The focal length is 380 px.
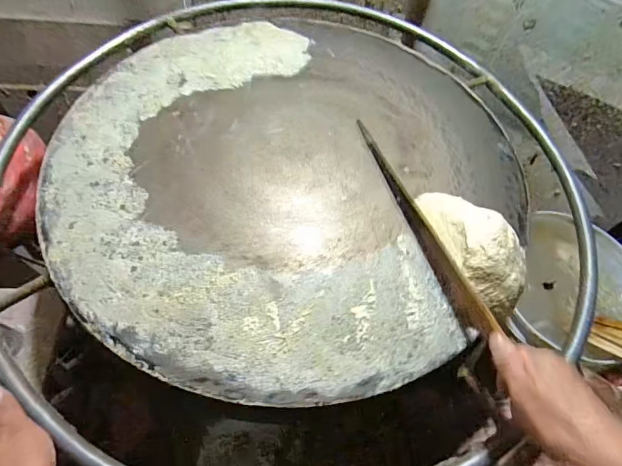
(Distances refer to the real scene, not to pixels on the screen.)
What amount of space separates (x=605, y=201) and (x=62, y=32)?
1254mm

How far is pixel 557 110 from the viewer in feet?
2.59

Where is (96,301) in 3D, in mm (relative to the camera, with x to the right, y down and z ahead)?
(-227, 73, 406)

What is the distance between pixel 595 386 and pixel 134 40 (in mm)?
924

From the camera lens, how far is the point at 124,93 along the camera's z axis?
1.880 ft

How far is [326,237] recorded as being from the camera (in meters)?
0.46

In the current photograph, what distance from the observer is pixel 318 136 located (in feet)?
1.79

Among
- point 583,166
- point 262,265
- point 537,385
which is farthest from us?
point 583,166

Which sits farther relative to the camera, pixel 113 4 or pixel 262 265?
pixel 113 4

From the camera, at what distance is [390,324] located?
415mm

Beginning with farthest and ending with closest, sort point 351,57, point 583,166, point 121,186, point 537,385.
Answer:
point 583,166 > point 351,57 > point 121,186 > point 537,385

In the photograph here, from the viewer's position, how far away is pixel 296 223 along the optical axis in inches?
18.46

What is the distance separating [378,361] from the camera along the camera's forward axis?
1.293 feet

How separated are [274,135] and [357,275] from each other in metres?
0.24

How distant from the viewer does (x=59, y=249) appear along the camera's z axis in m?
0.43

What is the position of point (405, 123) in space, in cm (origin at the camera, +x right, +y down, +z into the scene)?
(14.2, -16.4, 57.7)

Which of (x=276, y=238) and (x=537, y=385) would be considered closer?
(x=537, y=385)

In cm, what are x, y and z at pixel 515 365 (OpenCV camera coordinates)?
(17.5, 11.4, 32.9)

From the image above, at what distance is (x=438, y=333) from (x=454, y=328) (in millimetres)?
21

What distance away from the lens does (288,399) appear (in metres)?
0.37

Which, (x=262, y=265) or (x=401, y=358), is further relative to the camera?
(x=262, y=265)

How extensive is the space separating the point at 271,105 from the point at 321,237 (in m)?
0.23

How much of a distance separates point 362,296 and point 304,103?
0.31 m
